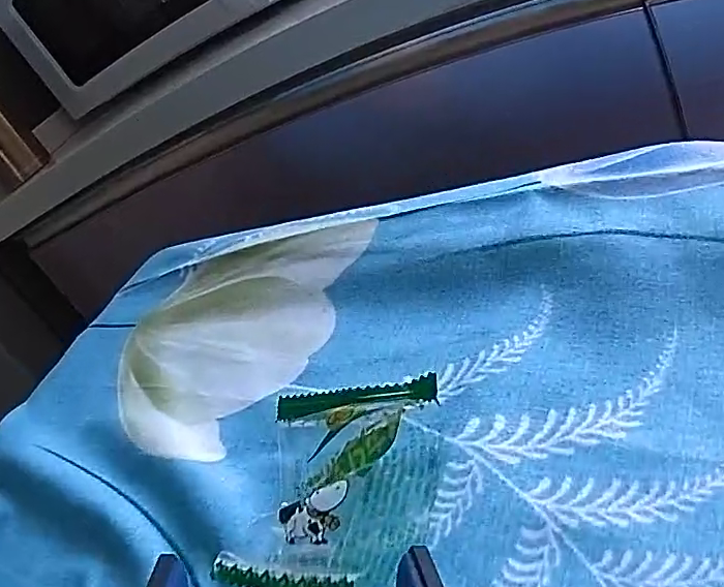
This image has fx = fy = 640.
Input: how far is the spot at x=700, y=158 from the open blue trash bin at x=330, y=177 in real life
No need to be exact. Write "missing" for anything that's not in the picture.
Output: missing
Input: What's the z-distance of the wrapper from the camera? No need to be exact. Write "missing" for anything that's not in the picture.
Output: approximately 19 cm
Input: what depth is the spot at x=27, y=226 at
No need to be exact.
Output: approximately 68 cm
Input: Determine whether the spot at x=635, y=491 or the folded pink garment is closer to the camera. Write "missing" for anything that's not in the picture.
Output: missing
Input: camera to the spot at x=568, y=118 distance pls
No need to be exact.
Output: approximately 47 cm
